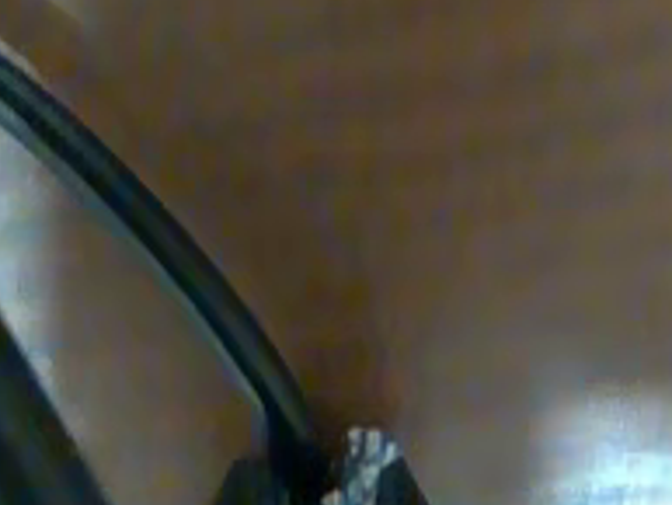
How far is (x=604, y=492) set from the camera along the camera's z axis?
0.10m

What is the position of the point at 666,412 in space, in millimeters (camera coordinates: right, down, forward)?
(27, 13, 95)

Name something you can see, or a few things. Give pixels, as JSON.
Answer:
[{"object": "black cable", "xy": [255, 370]}]

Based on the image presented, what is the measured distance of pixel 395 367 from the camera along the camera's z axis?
9.6cm

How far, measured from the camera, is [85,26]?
0.09 m

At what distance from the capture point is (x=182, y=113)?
90mm

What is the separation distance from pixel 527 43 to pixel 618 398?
30 millimetres

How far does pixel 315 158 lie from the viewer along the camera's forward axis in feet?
0.30

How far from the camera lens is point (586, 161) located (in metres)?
0.09

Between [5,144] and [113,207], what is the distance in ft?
0.04

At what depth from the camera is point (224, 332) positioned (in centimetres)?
9.2

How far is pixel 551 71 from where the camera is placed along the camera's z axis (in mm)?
88

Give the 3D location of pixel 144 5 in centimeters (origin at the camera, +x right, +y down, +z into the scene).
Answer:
(-1.5, -2.0, 8.8)

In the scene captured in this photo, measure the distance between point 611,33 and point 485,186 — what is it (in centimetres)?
1.5
